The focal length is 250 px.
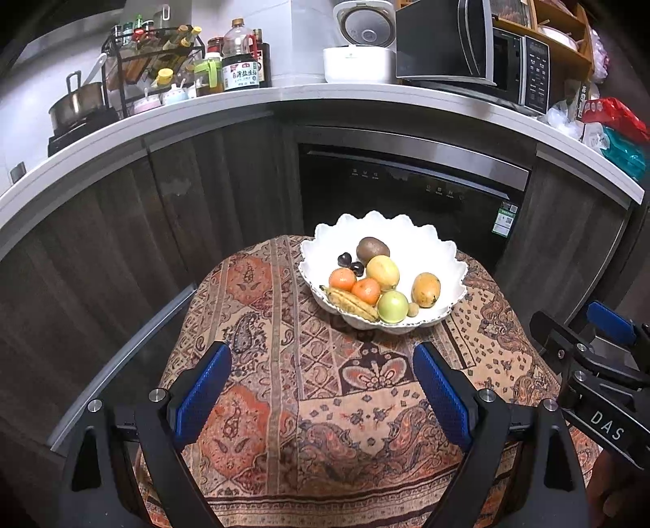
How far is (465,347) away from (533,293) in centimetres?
40.8

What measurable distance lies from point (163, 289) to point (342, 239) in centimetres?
39.7

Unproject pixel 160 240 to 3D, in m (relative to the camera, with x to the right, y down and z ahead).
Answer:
(-0.321, -0.070, 0.421)

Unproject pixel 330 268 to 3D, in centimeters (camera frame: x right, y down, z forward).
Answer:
(1.7, -1.3, 45.4)

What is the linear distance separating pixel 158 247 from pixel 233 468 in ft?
1.362

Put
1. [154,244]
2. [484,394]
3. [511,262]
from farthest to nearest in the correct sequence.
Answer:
[511,262] > [154,244] > [484,394]

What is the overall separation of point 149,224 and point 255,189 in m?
0.311

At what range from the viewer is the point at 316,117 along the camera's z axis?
55.2cm

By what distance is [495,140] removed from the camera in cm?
37.2

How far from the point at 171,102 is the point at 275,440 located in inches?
33.42

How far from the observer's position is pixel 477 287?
426 millimetres

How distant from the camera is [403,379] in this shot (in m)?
0.308

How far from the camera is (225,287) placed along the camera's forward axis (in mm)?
451

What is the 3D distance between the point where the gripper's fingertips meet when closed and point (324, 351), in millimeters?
229

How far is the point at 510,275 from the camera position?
1.726 ft

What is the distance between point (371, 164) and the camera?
1.856ft

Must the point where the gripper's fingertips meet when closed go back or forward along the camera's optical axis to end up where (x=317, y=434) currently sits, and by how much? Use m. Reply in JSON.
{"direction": "forward", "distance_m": 0.125}

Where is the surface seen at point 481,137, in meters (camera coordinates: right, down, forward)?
(0.338, -0.292, 0.388)

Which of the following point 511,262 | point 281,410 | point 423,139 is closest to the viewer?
point 281,410

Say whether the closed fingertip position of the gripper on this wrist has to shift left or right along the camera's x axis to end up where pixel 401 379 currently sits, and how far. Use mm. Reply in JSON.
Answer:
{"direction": "right", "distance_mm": 110}

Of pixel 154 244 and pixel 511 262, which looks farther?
pixel 511 262

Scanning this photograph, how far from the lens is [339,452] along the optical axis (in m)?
0.236

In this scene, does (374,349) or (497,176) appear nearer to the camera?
(374,349)

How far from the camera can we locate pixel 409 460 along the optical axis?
21.8 centimetres

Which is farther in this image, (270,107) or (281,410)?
(270,107)

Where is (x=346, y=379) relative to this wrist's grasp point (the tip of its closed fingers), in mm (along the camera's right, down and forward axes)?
(34, 104, 184)

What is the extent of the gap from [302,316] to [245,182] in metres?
0.385
